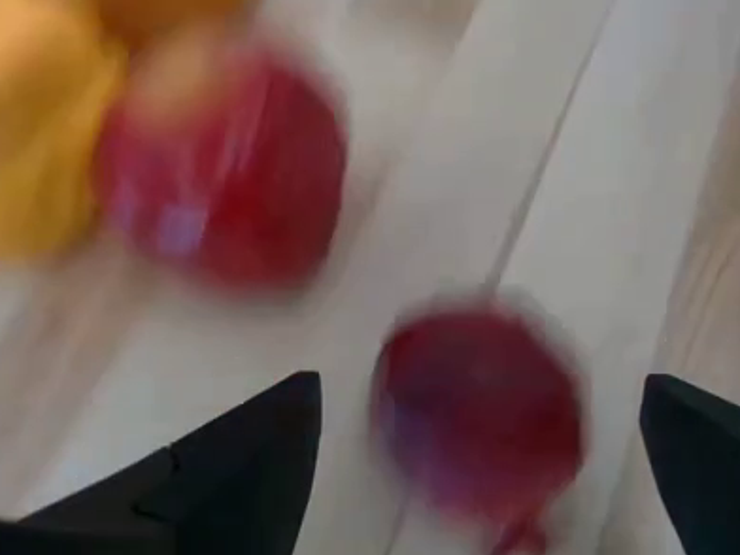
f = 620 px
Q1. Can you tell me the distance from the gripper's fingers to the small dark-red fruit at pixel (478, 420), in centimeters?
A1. 0.7 centimeters

